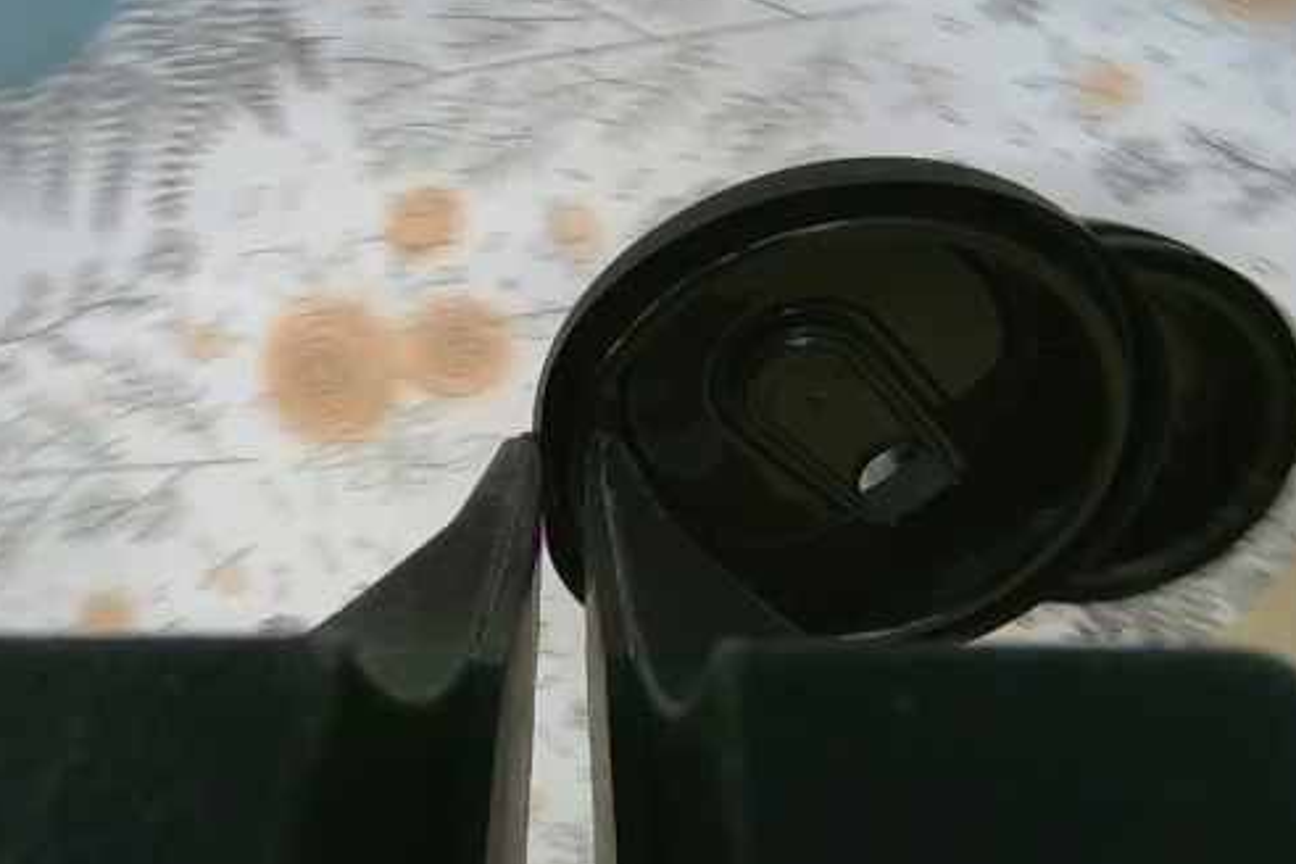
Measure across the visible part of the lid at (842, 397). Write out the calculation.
True size ≈ 8.3 cm
Opposite edges: (541, 397), (1165, 397)
Size in pixels = 1165 - 541 = 624 px
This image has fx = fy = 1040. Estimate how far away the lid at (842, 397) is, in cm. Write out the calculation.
Distance = focal length * true size / size in pixels = 1040 * 8.3 / 624 = 13.8 cm
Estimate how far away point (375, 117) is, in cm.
30.4
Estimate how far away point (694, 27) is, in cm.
28.4
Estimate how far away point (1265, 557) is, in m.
0.274
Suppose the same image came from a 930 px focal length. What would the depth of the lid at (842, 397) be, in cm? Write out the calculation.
Distance = focal length * true size / size in pixels = 930 * 8.3 / 624 = 12.4 cm
